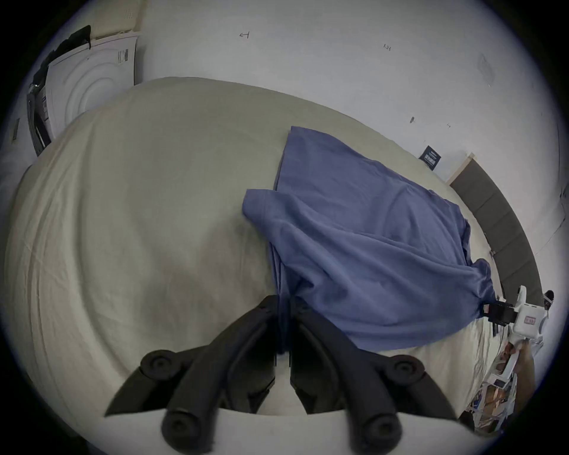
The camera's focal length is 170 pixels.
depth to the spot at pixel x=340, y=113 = 67.0 centimeters
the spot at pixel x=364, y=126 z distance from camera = 65.3 centimeters
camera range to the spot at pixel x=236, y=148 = 21.1 centimeters
